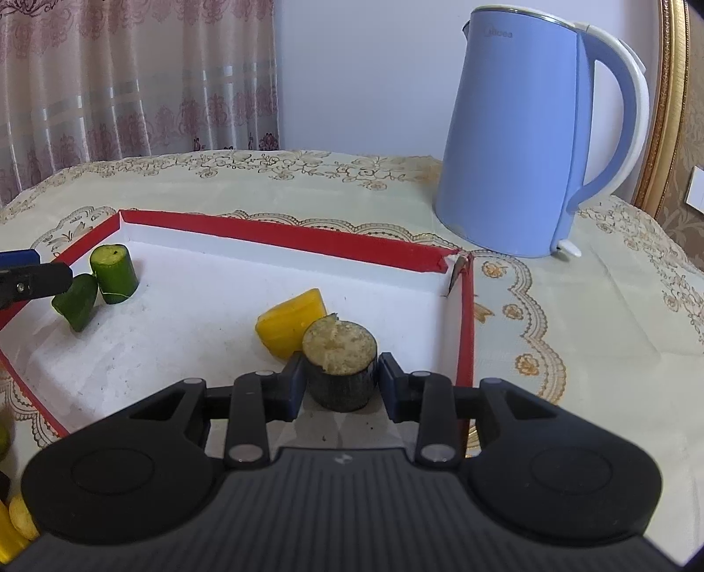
- is pixel column 263, row 508 nearer to camera compared to pixel column 326, row 27
(yes/no)
- Yes.
- Pixel column 239, row 70 or pixel column 171, row 400, farther from camera?
- Pixel column 239, row 70.
- What is the distance between pixel column 239, row 70 and pixel column 326, row 27, measured point to point? Use millimetres.
- About 362 millimeters.
- Tell me how far into the scene pixel column 362, row 368 sits, measured from the camera. Use millimetres.
- About 124 millimeters.
- Report the depth difference of pixel column 514, row 369 with respect to pixel column 258, row 386. Use millimetres.
- About 88 millimeters.
- Estimate the distance that separates pixel column 263, row 508 and pixel column 362, row 368. Use millimetres.
- About 84 millimeters.
- What's the 3D distance pixel column 258, row 386 to pixel column 514, row 369? Use millimetres.
- About 157 millimeters.
